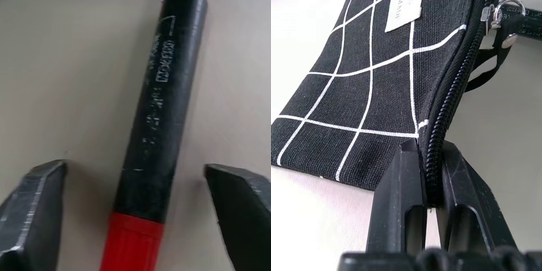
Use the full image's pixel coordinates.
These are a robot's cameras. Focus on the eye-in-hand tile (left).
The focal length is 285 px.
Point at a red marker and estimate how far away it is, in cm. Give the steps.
Location: (158, 124)
Edge pixels: (129, 141), (179, 151)
Apparent span = sqrt((179 - 129)**2 + (151 - 141)**2) = 51 px
True span ~ 1.7 cm
Depth = focal length * true span / apparent span = 285 * 1.7 / 51 = 9.5 cm
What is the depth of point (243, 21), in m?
0.12
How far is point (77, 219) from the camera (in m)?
0.10
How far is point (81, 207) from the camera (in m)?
0.10
